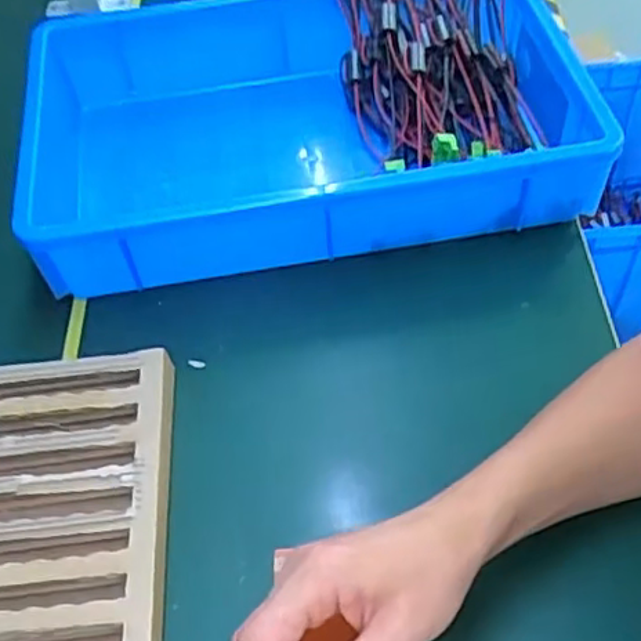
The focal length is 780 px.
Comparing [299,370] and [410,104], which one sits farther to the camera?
[410,104]

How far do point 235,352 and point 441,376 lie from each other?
0.485 feet

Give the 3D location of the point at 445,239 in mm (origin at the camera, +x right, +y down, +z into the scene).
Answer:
(97, -58, 623)

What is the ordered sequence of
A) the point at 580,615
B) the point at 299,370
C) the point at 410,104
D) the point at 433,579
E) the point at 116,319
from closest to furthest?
the point at 433,579 → the point at 580,615 → the point at 299,370 → the point at 116,319 → the point at 410,104

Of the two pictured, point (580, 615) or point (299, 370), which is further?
point (299, 370)

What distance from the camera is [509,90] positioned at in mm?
705

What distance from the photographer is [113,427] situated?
501mm

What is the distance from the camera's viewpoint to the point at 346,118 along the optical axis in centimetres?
78.6

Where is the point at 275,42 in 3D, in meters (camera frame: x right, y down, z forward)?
(-0.038, -0.237, 0.751)

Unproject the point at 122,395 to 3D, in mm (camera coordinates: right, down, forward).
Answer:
(-130, 52, 516)

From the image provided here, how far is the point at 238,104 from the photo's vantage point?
30.18 inches

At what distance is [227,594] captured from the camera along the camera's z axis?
0.433 m

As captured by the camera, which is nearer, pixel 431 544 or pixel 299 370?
pixel 431 544

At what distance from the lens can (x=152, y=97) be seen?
0.761 metres

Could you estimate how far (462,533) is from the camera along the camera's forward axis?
0.364m

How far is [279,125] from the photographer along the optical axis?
0.766 metres

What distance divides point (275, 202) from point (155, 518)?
230 millimetres

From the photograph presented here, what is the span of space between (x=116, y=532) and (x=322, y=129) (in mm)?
456

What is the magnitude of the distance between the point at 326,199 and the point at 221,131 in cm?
22.0

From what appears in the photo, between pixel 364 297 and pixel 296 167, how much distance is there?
0.157 meters

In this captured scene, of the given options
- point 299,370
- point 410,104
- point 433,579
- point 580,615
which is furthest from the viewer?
point 410,104

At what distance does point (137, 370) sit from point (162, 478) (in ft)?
0.287

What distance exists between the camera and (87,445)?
1.623 ft
